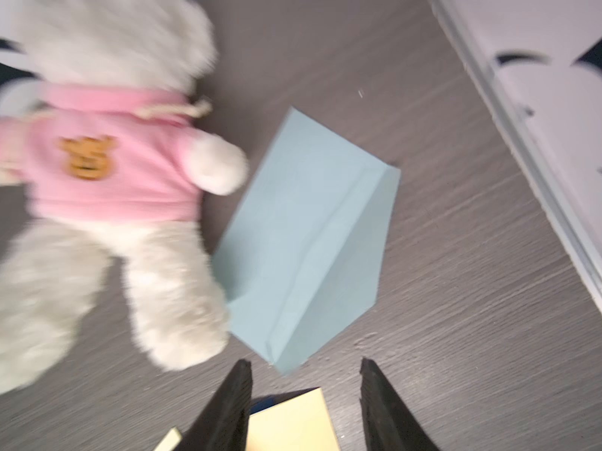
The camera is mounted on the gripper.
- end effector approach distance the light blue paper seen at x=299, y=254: 5.8 inches
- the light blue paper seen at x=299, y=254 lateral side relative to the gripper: Left
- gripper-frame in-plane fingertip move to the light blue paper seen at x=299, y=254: Left: 0.5 inches and down: 1.8 inches
